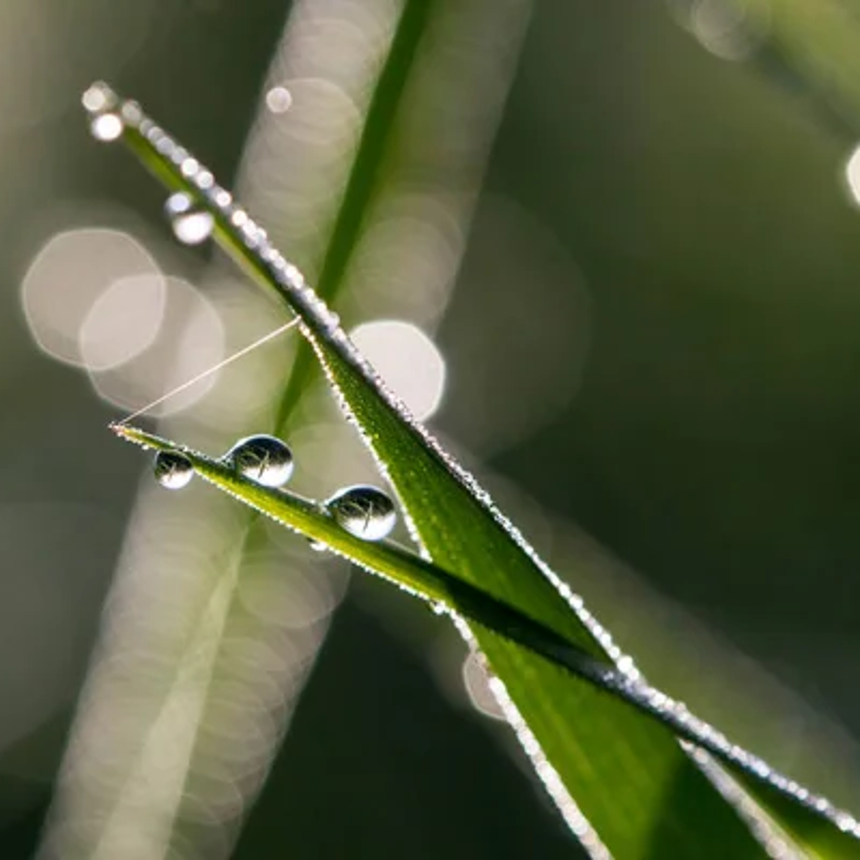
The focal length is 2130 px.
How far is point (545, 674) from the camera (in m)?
0.092
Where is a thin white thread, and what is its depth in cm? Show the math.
Pixel: (209, 373)
Edges: (112, 424), (299, 319)
Size in pixels = sqrt((299 - 112)^2 + (424 - 319)^2) = 214 px
True size ≈ 1.3 cm
Distance from the camera = focal length * true size / size in pixels = 2130 * 1.3 / 214 = 12.9 cm
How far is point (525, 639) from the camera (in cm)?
9.0
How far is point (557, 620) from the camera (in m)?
0.093
